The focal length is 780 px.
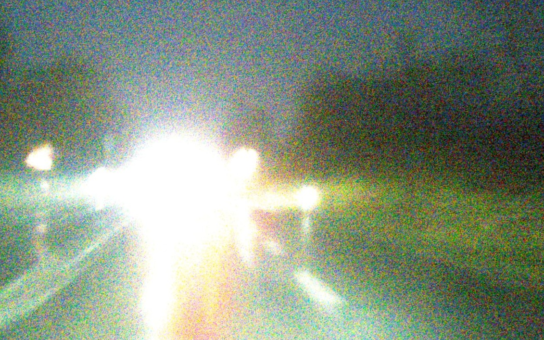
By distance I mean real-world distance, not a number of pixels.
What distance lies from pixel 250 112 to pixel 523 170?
29363mm

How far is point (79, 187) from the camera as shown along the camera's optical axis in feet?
176

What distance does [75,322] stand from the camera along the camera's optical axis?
7772 millimetres

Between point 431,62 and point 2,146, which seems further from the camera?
point 2,146

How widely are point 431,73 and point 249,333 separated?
2719 centimetres

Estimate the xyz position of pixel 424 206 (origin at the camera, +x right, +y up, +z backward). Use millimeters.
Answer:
(5854, -1346, -30520)

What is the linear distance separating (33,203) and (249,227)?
49.7ft

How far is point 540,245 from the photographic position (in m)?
18.9

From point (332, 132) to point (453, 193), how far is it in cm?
1559

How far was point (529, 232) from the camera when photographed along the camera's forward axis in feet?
67.9

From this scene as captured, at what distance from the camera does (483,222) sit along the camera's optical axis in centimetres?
2379

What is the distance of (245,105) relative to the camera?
178ft

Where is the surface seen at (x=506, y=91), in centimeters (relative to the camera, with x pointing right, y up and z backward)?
(791, 254, -2711)

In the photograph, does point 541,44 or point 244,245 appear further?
point 244,245

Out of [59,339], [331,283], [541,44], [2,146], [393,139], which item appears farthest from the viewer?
[2,146]

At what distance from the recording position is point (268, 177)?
5465 centimetres

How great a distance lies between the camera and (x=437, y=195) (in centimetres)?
3117

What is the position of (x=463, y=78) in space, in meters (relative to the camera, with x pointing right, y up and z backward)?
(7.75, 3.56, -32.28)

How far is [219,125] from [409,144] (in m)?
20.8

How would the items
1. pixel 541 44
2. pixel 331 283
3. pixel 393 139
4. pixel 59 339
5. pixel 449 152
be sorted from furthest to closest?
pixel 393 139 → pixel 449 152 → pixel 541 44 → pixel 331 283 → pixel 59 339

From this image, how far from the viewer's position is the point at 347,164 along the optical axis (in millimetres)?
45669

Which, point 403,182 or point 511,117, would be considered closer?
point 511,117

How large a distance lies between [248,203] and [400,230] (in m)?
30.1
